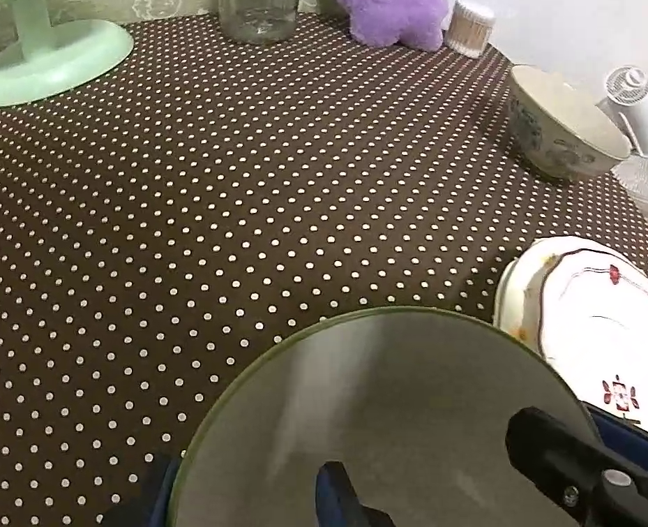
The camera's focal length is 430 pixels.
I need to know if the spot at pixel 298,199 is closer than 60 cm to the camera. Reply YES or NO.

YES

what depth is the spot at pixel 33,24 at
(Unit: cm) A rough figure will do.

I'd estimate 30 cm.

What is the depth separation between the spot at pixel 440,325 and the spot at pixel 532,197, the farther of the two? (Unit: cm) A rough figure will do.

Roughly 20 cm.

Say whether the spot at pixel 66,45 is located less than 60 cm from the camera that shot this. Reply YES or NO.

YES

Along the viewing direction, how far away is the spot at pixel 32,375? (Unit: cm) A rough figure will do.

Estimated at 17 cm.

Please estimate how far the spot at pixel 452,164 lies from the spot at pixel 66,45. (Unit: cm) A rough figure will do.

Just about 38 cm.

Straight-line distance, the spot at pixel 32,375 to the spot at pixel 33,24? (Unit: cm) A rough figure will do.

Straight line: 36 cm.

